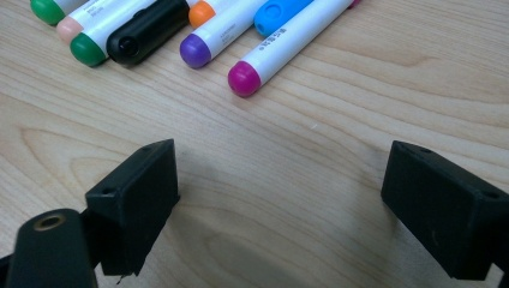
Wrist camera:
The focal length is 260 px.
1. Looking at this photo, what's the depth of the marker caps? In inches, please. Digits only.
4.5
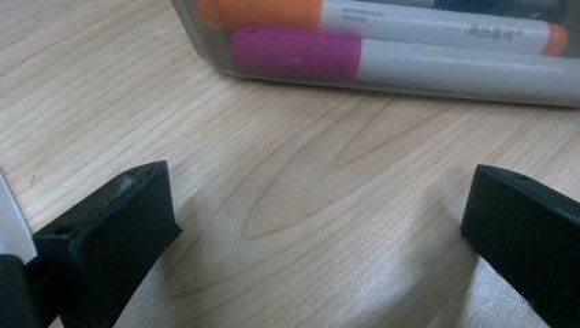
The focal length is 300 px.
2. Looking at this photo, what's the depth of the magenta-capped marker? In inches, please. Digits only.
4.1
